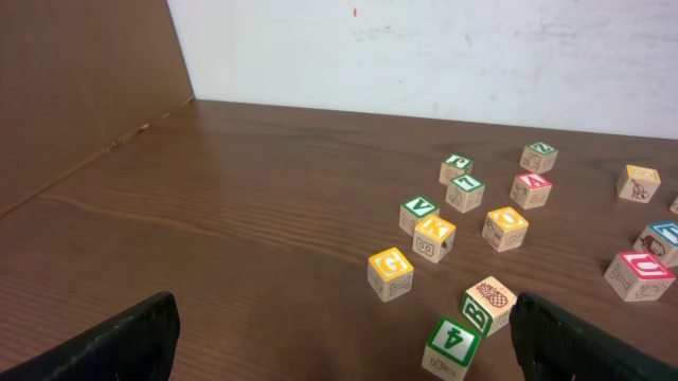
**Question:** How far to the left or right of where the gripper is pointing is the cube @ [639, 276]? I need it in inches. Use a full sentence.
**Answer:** To line the gripper up with the cube @ [639, 276], it needs to move 9.7 in right.

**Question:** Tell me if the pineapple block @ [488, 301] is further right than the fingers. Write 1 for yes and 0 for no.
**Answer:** 1

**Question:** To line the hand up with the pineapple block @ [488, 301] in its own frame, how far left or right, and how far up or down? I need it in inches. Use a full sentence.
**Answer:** To center the pineapple block @ [488, 301] on the tool axis, the gripper moves 4.5 in right and 4.8 in down.

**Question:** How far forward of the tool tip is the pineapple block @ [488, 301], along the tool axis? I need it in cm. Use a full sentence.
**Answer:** The along-axis distance from the fingertips to the pineapple block @ [488, 301] works out to 13.1 cm.

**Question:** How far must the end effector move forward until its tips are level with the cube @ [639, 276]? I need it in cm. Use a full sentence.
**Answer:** The gripper's remaining advance to be level with the cube @ [639, 276] is 15.1 cm.

